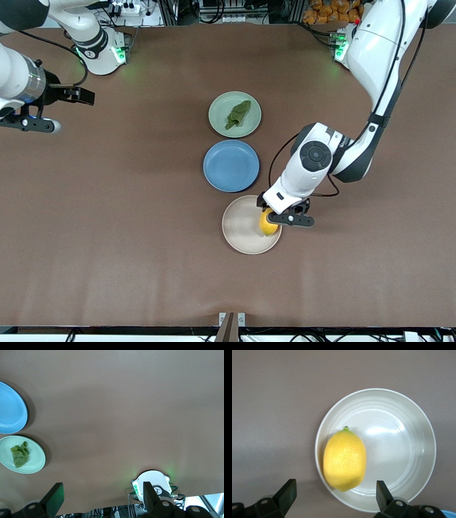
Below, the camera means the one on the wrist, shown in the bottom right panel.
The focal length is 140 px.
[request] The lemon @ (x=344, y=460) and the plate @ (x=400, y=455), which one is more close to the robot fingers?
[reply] The lemon
